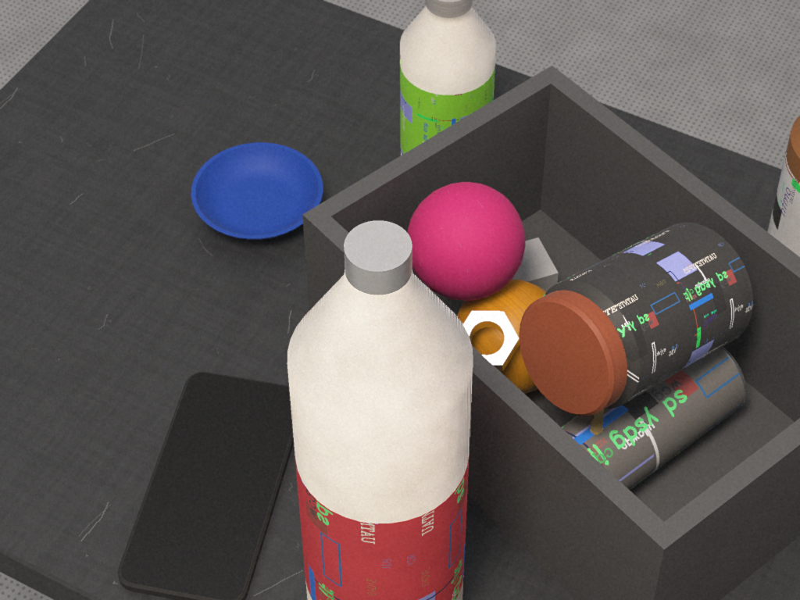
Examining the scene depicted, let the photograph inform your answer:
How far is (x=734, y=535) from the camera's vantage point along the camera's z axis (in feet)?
3.199

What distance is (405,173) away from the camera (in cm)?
108.4

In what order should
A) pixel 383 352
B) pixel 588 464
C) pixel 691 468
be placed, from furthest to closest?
pixel 691 468 > pixel 588 464 > pixel 383 352

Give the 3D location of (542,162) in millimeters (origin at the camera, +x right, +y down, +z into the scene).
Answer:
(94, -91, 1184)

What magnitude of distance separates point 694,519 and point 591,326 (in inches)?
4.69

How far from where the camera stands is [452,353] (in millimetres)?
831

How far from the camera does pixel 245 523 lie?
3.463 ft

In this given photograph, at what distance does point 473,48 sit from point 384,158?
0.454 feet

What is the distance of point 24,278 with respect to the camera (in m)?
1.188

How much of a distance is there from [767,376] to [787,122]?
145.6cm

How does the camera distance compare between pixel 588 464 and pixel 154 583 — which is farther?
pixel 154 583

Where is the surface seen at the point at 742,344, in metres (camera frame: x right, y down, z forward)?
(0.211, 0.028, 1.109)

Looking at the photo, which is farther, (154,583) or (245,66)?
(245,66)

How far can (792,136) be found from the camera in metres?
1.100

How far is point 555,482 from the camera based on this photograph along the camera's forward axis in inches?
38.30

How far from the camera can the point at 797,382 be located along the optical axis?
1.083 m

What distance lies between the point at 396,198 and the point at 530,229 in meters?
0.146
